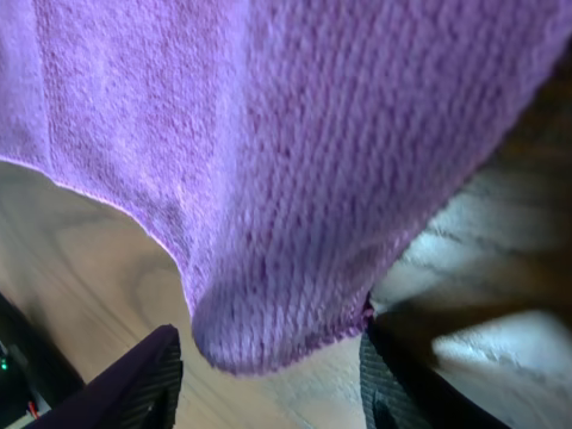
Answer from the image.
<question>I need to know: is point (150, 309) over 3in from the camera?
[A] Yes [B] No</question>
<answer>A</answer>
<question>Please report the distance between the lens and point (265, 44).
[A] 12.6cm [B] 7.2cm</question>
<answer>B</answer>
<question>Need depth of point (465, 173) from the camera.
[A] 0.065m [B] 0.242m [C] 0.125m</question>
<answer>A</answer>
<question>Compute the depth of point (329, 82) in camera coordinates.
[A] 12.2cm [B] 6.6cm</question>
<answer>B</answer>
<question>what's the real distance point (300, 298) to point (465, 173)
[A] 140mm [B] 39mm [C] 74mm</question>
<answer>B</answer>
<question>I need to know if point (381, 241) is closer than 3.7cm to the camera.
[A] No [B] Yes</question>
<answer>A</answer>
